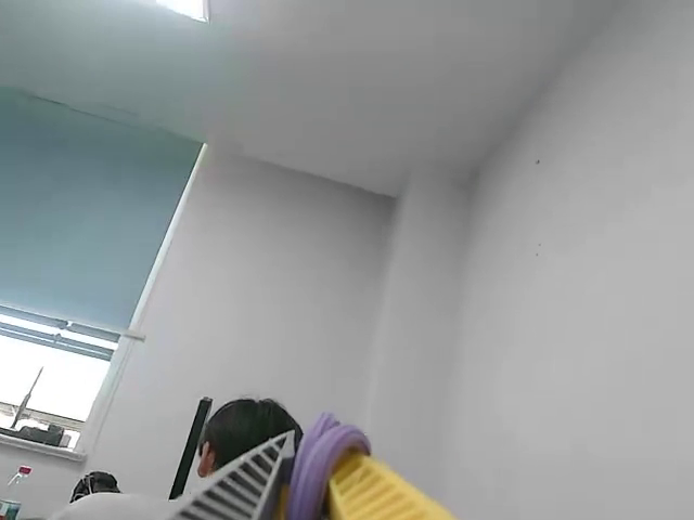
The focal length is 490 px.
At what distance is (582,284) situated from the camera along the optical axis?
1.30 m

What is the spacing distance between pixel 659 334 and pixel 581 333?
25.6 cm

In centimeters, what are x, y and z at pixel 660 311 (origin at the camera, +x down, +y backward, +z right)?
(11.5, -100.3, 65.9)

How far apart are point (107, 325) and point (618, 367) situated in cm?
196.2

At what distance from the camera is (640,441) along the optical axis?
37.76 inches

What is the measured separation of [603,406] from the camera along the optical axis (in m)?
1.09

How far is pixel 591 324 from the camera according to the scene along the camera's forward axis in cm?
121.0

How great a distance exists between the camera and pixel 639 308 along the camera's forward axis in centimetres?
106.8

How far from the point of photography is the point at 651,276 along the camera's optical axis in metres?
1.06

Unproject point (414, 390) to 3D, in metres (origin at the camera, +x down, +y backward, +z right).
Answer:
(0.532, -1.932, 0.310)

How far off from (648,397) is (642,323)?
15.7 centimetres

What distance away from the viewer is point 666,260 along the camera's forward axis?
1.03 m

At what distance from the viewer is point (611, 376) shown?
3.583ft

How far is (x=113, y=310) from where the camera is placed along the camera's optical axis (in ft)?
7.26

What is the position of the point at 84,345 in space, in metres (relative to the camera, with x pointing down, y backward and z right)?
(0.398, -2.181, -1.106)
